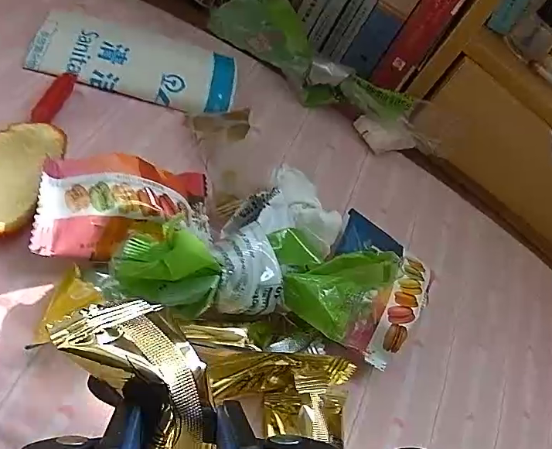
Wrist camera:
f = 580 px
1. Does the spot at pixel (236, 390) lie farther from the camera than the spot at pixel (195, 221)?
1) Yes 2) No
2)
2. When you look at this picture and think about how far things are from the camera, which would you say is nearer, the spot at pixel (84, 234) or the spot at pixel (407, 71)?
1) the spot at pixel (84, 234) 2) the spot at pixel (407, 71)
1)
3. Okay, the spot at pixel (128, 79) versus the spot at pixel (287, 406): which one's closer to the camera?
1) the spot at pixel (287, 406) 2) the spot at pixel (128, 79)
1)
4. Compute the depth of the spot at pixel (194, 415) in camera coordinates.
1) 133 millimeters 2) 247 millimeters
1)
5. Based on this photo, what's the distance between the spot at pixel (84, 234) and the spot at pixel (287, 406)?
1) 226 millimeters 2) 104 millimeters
2)
